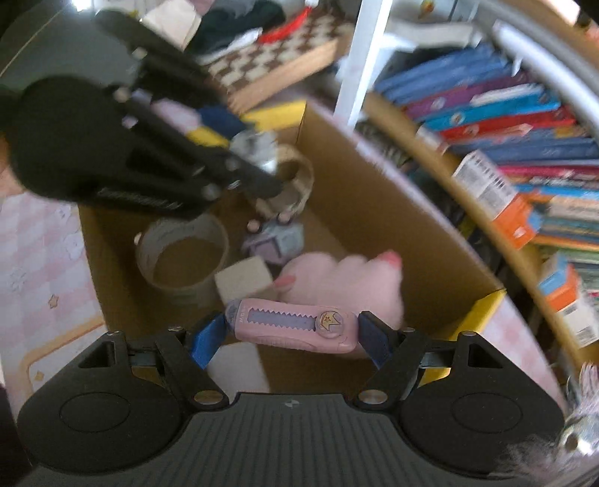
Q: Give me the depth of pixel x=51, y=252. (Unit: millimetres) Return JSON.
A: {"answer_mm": 241}
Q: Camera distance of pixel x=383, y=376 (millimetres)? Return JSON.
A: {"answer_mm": 65}
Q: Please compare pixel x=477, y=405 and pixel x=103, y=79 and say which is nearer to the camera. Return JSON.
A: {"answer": "pixel x=477, y=405"}
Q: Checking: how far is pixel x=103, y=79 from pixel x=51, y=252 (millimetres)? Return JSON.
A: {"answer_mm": 273}
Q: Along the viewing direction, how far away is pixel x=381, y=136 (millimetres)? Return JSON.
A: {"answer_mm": 455}
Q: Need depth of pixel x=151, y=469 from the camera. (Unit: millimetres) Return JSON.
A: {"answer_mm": 32}
